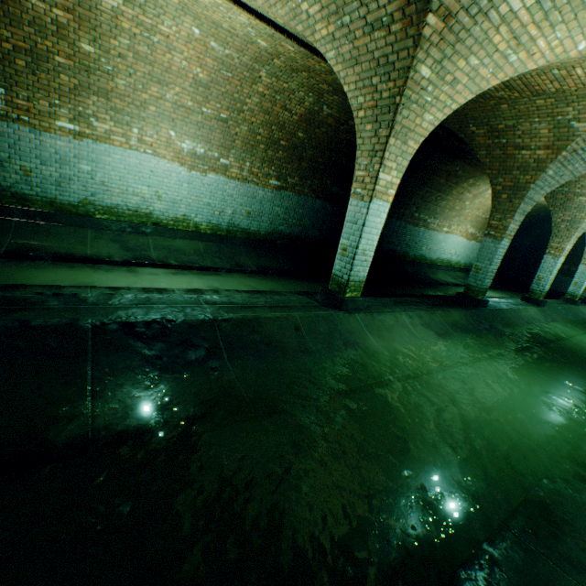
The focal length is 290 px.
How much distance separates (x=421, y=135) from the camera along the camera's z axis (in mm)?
4414

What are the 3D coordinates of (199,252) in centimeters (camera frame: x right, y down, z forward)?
(-252, -109, 786)

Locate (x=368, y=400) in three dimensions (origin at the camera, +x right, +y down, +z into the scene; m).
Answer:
(0.90, 1.29, 3.50)

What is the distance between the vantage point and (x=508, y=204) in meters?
7.23

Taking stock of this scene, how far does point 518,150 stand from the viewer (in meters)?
6.59

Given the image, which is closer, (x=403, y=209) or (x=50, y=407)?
(x=50, y=407)

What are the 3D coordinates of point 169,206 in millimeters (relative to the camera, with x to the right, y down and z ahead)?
(-3207, -2253, 7629)

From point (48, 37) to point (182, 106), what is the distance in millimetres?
2398

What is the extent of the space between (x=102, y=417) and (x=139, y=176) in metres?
6.48

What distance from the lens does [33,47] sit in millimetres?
5266

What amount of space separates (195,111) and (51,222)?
4.09m

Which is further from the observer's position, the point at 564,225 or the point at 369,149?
the point at 564,225

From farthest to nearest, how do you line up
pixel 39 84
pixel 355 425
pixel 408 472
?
pixel 39 84
pixel 355 425
pixel 408 472

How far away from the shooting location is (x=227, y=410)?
264 cm

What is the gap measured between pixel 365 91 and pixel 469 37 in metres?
1.29

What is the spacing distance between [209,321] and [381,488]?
2415mm

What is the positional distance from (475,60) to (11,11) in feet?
23.9

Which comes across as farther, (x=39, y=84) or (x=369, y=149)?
(x=39, y=84)

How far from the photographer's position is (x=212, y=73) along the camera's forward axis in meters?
6.44

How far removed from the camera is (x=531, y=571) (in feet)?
6.10

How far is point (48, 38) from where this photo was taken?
207 inches

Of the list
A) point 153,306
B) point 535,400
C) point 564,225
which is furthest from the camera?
point 564,225

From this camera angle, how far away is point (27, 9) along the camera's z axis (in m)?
4.90
